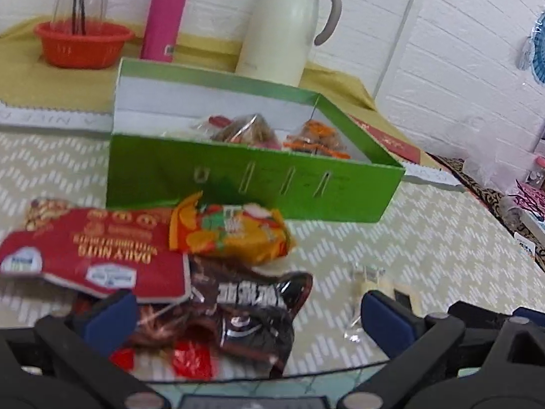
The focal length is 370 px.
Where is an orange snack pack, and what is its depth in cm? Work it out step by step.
Location: (232, 234)
Edge pixels: (169, 218), (294, 243)
Apparent size = √((294 - 169)² + (243 - 218)²) = 127 px
Real size ≈ 9.4 cm
Depth = focal length · real size / apparent size = 370 · 9.4 / 127 = 27.4 cm
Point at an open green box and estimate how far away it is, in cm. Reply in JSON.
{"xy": [244, 184], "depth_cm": 30.8}
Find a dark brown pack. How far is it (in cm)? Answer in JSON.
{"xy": [249, 316], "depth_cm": 21.1}
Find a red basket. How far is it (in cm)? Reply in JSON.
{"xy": [83, 44], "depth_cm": 50.4}
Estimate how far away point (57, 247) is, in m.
0.211
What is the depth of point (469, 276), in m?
0.358
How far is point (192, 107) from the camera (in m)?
0.469
